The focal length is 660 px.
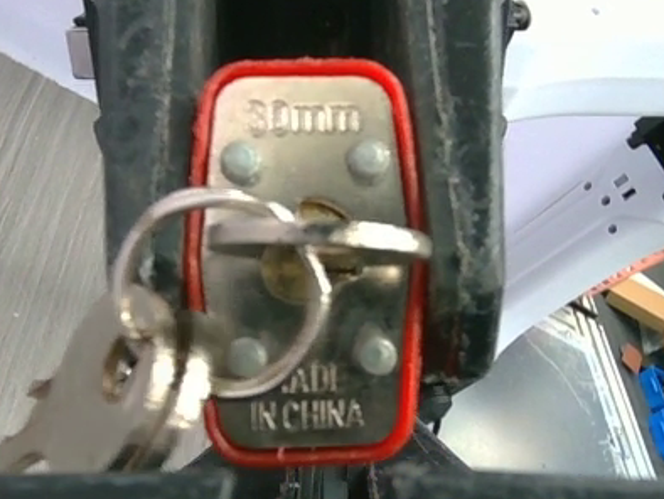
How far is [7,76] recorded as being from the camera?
1.932 feet

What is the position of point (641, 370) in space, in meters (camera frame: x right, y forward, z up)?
(1.526, 3.202, -0.594)

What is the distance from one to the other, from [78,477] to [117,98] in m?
0.04

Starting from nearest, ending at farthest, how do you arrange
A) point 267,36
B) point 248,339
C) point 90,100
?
point 248,339 < point 267,36 < point 90,100

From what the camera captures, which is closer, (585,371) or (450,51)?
(450,51)

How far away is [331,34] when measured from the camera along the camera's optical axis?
0.12 metres

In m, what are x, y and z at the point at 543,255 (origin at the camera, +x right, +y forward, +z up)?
(0.141, 0.439, -0.004)

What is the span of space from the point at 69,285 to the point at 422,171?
491 mm

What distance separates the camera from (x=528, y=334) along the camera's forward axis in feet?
2.96

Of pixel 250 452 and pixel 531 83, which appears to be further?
pixel 531 83

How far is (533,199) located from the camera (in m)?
0.79

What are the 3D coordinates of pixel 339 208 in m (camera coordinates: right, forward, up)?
(0.001, 0.054, 0.003)

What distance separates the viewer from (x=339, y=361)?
0.175 ft

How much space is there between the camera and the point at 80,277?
1.674ft

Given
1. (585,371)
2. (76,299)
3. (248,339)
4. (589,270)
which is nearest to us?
(248,339)

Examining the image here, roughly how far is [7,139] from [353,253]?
22.44 inches

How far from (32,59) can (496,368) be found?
60.5 centimetres

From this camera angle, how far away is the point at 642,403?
303.0cm

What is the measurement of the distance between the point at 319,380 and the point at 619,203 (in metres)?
0.39

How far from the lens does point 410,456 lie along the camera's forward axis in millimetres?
85

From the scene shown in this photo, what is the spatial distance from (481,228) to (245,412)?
0.080 ft

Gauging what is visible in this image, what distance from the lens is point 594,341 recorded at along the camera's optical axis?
3.371 feet

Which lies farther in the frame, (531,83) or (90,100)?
(90,100)
